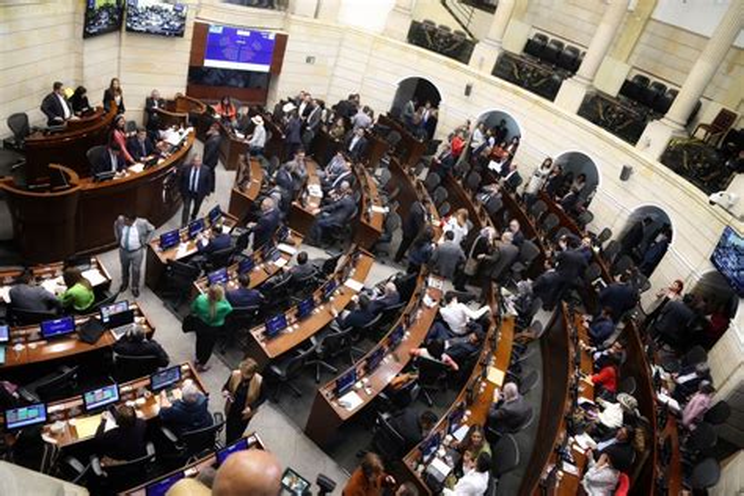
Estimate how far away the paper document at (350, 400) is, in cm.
741.4
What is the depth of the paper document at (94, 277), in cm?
803.1
